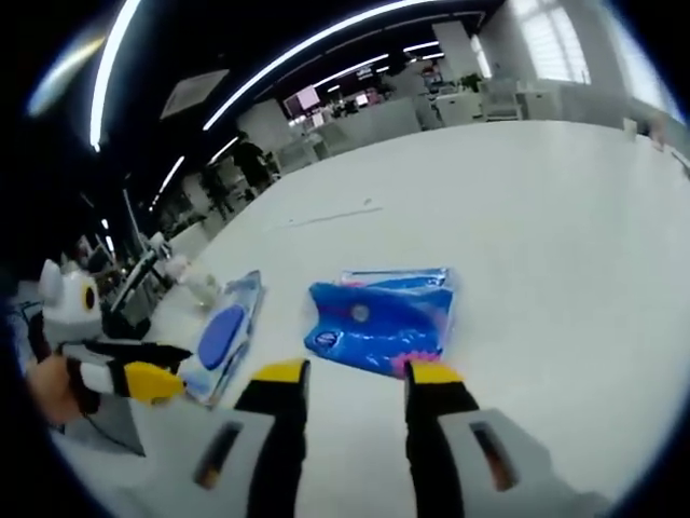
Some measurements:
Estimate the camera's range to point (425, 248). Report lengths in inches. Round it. 10 inches
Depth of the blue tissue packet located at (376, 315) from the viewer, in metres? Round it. 0.20 metres
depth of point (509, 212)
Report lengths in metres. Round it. 0.24 metres
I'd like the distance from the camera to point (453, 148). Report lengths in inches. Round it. 20 inches
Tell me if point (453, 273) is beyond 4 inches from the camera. Yes
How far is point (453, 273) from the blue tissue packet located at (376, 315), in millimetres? 89 millimetres
